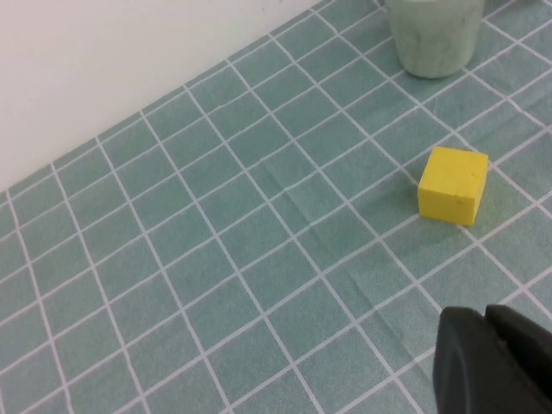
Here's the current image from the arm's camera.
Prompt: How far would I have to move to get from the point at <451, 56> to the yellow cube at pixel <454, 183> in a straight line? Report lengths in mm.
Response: Around 136 mm.

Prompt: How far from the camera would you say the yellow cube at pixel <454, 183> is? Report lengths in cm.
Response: Around 34.2 cm.

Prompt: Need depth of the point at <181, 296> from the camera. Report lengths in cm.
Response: Around 39.5 cm.

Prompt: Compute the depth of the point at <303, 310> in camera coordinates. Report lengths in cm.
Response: Around 36.2 cm.

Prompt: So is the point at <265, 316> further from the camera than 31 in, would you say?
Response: No.

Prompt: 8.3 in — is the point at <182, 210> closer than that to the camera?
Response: No.

